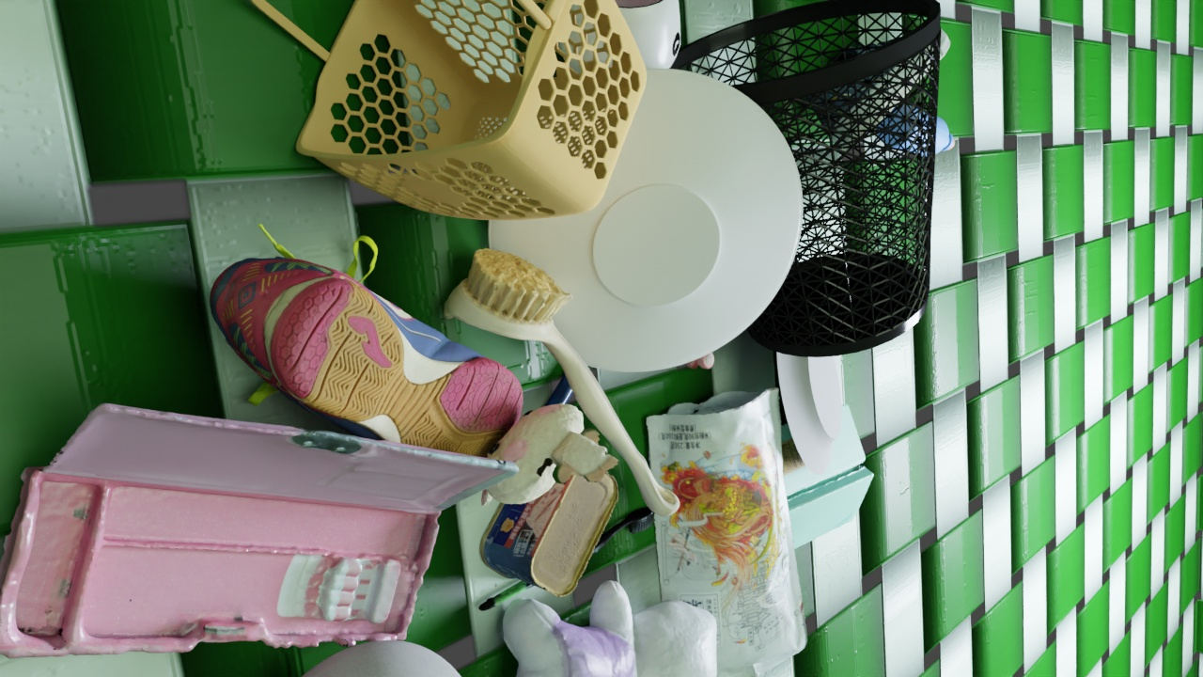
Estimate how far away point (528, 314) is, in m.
0.601
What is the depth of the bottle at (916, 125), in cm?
100.1
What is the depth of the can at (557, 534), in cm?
63.2
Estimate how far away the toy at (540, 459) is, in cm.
57.4
